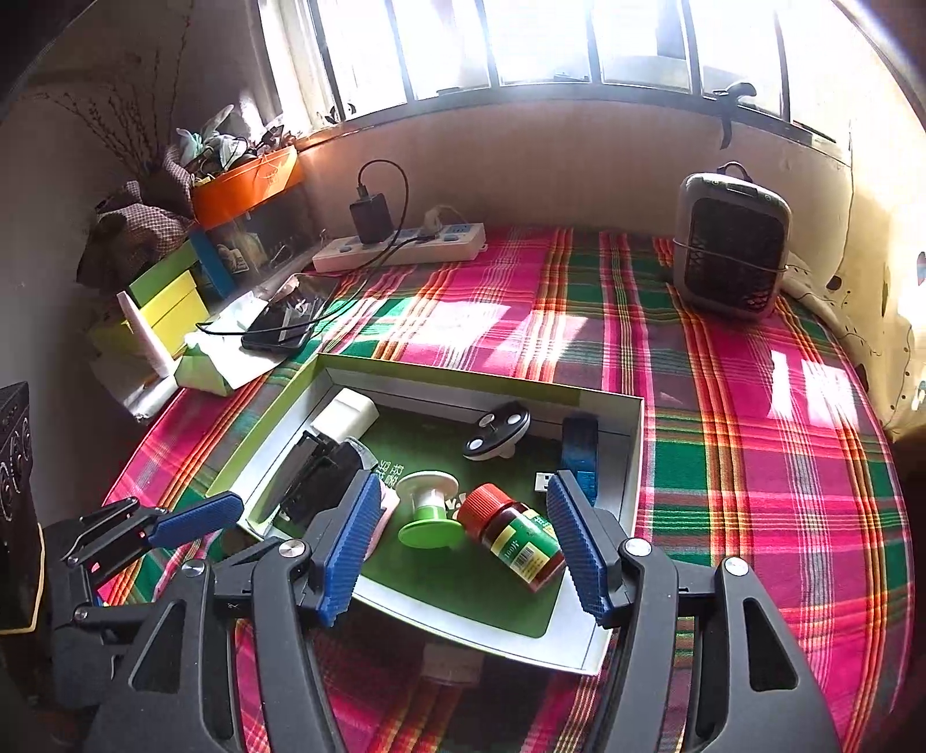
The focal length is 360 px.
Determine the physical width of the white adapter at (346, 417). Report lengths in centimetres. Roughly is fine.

roughly 4 cm

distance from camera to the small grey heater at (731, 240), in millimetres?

It's roughly 227 mm from the lens.

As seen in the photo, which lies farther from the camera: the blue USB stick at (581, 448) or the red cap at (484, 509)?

I'd go with the blue USB stick.

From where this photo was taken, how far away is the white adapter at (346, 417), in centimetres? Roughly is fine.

23 cm, roughly.

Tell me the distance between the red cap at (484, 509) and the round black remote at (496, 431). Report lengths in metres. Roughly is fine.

Estimated: 0.05 m.

